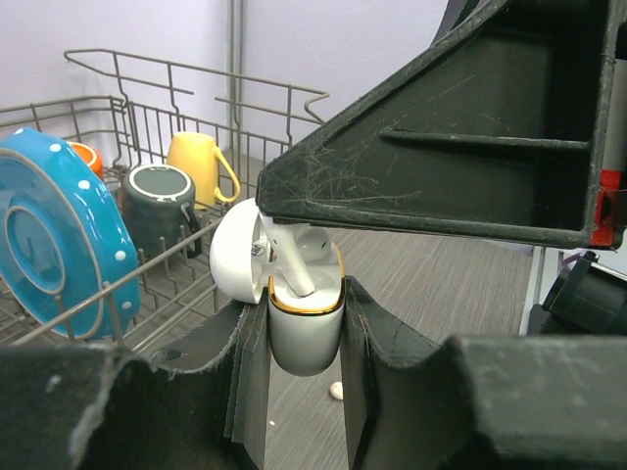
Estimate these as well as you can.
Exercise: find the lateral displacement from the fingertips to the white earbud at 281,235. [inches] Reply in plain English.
0.2 inches left or so.
